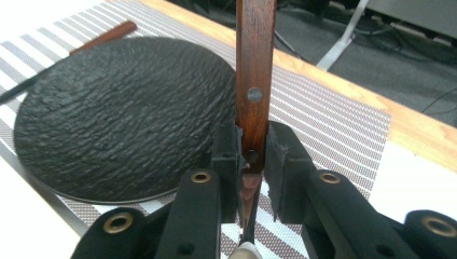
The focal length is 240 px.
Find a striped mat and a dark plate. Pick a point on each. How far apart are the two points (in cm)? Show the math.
Striped mat: pixel (333, 130), depth ≈ 25.0 cm
Dark plate: pixel (124, 118), depth ≈ 23.0 cm
Gap across the image ≈ 21.5 cm
Depth gap = 25.0 - 23.0 = 2.0 cm
Total distance = √(gap across the image² + depth gap²) = √(21.5² + 2.0²) = 21.6 cm
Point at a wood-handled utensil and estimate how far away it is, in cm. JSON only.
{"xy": [255, 81], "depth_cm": 8.0}
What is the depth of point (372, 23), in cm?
161.6
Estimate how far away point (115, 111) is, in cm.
23.4
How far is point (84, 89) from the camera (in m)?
0.245
